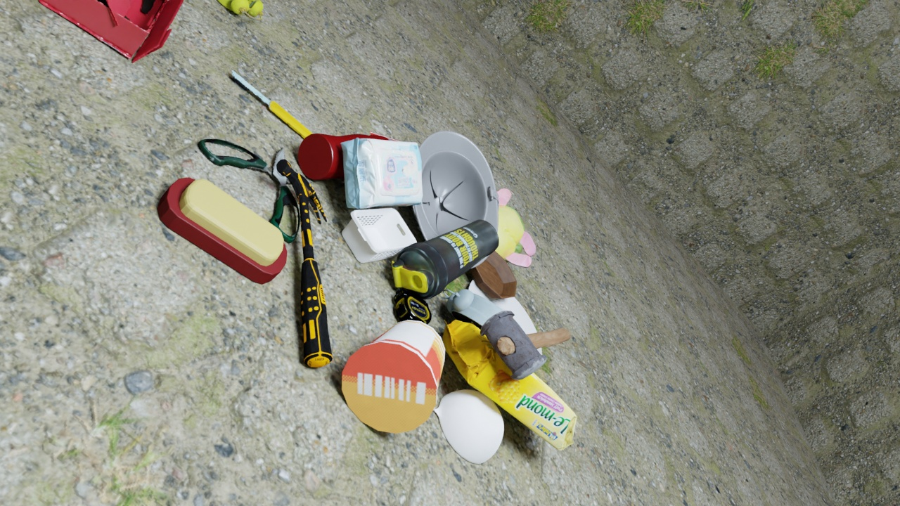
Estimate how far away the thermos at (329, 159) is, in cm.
113.6
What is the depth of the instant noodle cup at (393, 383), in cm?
86.6
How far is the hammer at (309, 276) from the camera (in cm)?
90.3
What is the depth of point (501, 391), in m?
1.001
